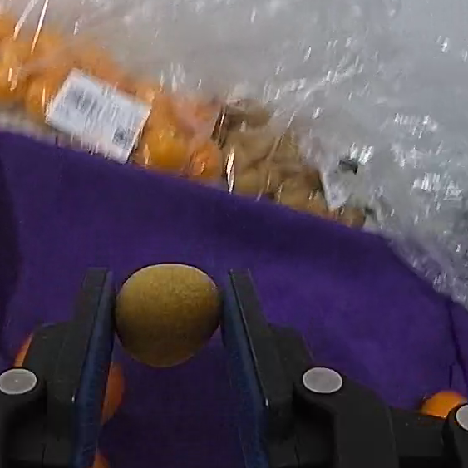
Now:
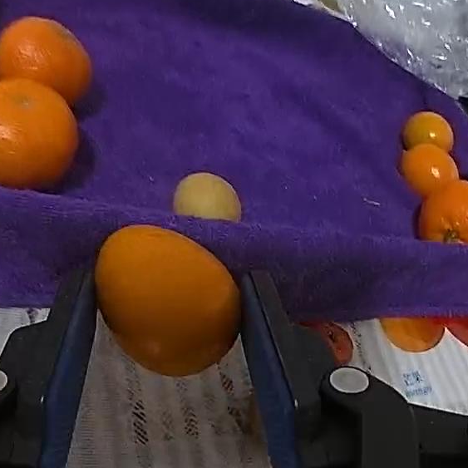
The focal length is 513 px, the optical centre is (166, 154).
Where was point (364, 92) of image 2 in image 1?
[390, 311]
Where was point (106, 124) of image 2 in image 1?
[133, 429]
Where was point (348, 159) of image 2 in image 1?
hidden
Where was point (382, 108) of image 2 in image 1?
[407, 329]
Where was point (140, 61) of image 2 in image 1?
hidden
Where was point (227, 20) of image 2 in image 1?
[259, 247]
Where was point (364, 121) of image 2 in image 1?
[388, 355]
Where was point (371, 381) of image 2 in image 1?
on the gripper
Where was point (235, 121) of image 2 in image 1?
hidden
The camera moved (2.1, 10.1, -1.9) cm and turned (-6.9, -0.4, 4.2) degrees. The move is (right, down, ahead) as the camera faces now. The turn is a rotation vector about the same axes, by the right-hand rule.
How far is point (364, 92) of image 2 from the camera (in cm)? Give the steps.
In image 1: (390, 311)
Lens distortion: too large to triangulate
Estimated depth ≈ 34.4 cm
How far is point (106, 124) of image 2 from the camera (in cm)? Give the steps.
In image 1: (133, 429)
Lens distortion: too large to triangulate
Estimated depth ≈ 21.7 cm
